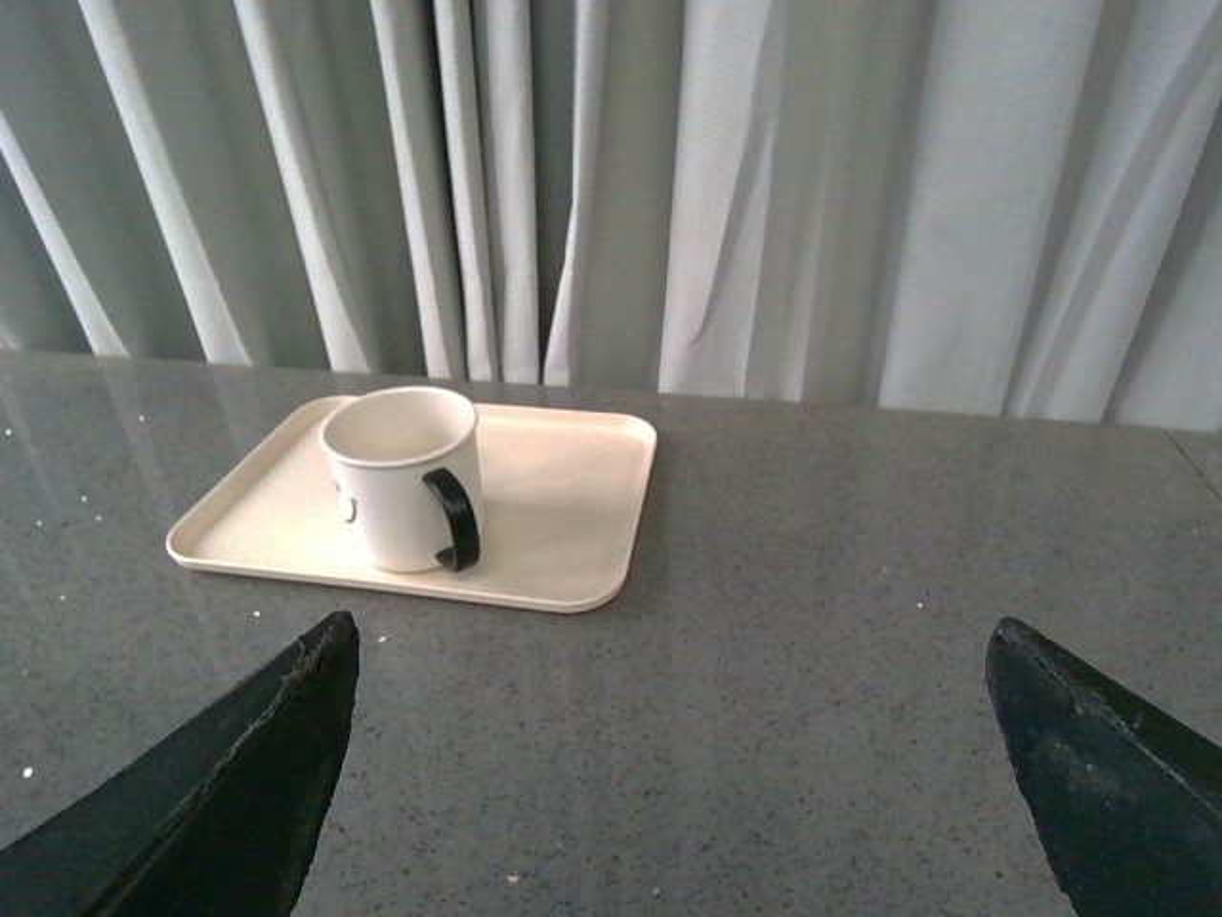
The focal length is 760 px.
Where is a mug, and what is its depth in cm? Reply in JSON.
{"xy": [430, 501], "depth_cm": 43.9}
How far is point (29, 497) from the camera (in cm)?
56.0
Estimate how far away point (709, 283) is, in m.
0.600
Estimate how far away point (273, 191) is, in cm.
67.5
